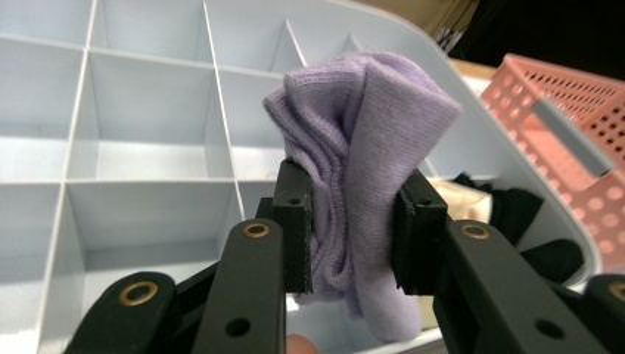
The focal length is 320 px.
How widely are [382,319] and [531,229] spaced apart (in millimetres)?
156

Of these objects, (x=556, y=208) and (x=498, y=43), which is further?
(x=498, y=43)

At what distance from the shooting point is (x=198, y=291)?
6.6 cm

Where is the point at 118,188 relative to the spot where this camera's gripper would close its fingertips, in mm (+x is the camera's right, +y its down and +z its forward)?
(-84, 2, 10)

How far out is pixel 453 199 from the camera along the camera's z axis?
0.17 metres

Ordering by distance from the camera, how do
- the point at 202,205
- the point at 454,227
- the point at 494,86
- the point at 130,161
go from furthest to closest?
the point at 494,86 → the point at 130,161 → the point at 202,205 → the point at 454,227

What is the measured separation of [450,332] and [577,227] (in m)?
0.17

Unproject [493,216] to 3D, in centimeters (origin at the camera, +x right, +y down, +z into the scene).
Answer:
(10.6, 2.3, 18.7)

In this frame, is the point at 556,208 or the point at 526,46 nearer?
the point at 556,208

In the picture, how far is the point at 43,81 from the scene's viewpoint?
0.16 meters

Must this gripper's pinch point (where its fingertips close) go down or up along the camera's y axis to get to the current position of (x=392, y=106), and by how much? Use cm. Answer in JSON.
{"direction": "up", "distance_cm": 1.8}

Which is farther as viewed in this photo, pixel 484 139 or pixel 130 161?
pixel 484 139

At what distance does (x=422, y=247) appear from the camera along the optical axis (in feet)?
0.25

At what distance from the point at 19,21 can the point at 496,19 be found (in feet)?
5.31

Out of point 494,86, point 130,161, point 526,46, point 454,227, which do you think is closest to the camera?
point 454,227

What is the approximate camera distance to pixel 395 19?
276 millimetres

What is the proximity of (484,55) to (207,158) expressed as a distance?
5.092ft

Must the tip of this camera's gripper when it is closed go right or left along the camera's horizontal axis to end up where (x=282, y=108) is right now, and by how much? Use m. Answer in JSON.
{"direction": "left", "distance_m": 0.018}

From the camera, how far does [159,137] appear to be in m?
0.20

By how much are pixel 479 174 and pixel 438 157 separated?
4.0cm

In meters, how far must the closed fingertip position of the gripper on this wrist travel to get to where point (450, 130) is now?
0.18

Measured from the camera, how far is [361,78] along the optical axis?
0.254 feet

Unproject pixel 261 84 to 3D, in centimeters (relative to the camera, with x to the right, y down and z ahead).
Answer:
(-3.2, -5.7, 19.8)

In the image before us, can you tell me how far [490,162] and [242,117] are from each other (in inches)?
6.83

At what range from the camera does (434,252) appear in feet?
0.26

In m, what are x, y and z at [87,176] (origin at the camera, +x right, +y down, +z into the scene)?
(-0.106, 0.000, 0.150)

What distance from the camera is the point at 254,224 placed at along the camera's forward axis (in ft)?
0.23
